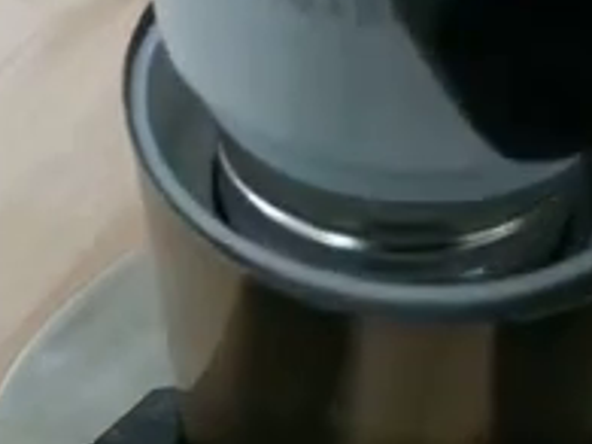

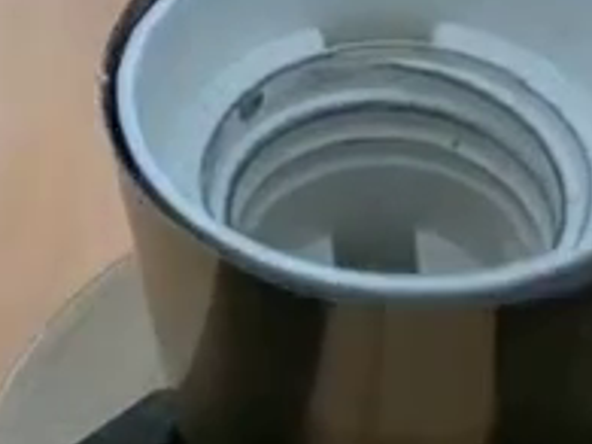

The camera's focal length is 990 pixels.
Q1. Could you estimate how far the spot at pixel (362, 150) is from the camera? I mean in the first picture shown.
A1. 0.063 m

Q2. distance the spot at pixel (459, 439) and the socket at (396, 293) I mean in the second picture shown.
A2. 0.016 m

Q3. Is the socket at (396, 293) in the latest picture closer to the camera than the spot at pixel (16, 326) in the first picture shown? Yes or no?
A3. Yes

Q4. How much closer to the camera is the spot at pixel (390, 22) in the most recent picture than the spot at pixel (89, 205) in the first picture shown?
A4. 0.096 m

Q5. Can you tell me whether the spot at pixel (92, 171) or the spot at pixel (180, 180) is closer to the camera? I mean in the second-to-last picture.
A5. The spot at pixel (180, 180)

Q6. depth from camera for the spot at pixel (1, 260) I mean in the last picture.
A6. 0.180 m

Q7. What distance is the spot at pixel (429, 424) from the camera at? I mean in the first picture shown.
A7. 0.073 m

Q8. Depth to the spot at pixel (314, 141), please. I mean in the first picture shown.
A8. 0.064 m

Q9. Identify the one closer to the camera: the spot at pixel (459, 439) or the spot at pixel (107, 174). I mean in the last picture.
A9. The spot at pixel (459, 439)

